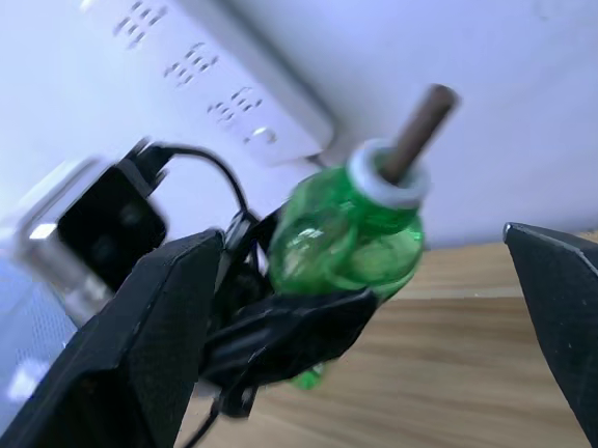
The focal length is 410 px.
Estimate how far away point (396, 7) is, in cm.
23.7
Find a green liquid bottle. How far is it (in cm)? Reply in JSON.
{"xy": [348, 232], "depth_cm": 11.6}
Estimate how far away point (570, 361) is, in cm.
7.6
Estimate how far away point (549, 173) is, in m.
0.292
